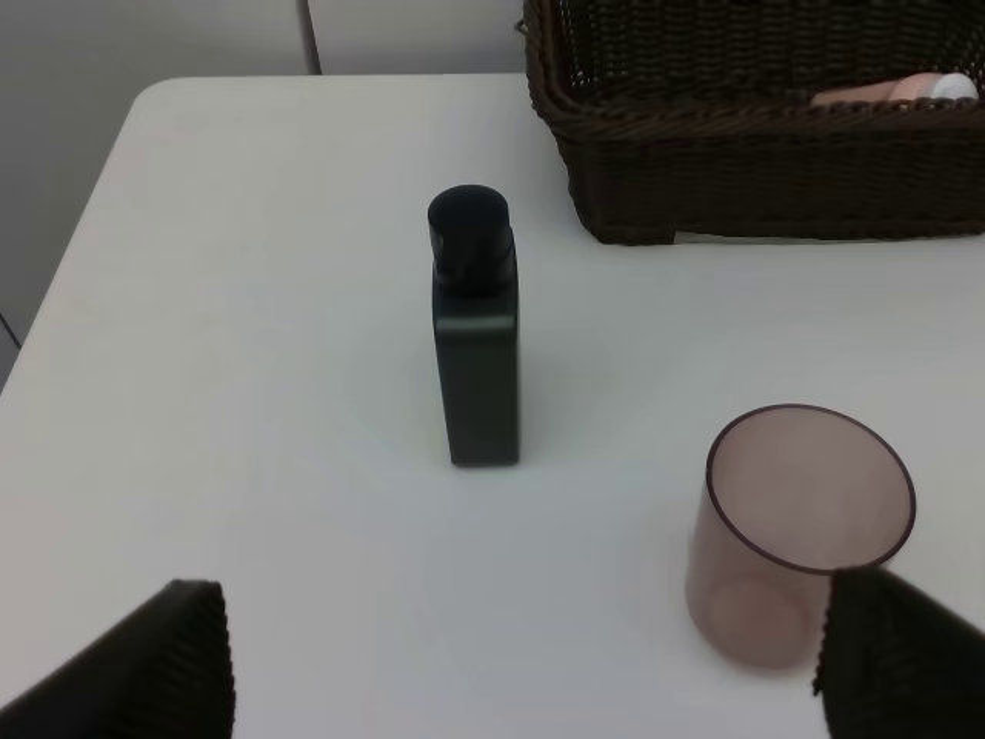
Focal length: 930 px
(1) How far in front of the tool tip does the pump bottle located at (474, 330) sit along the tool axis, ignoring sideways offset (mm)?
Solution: 230 millimetres.
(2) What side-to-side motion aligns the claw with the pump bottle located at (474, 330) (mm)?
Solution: 12 millimetres to the left.
